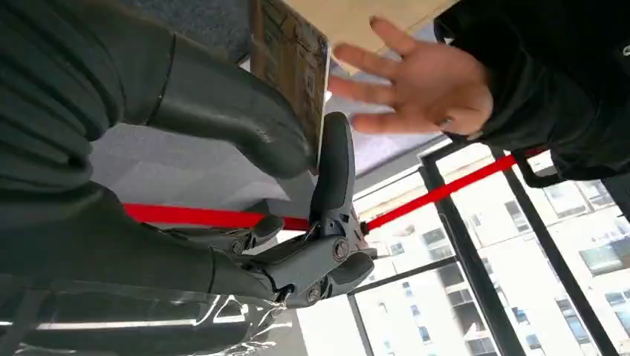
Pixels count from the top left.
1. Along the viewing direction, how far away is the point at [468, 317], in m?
Approximately 3.204 m.
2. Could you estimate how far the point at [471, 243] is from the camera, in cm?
The camera is 321.4 cm from the point at [471, 243].
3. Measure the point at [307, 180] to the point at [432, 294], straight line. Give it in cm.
My estimate is 281.2 cm.
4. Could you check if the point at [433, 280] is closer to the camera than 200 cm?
Nope.
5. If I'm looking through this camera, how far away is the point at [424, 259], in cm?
It's roughly 356.6 cm from the lens.
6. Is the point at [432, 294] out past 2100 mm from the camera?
Yep.
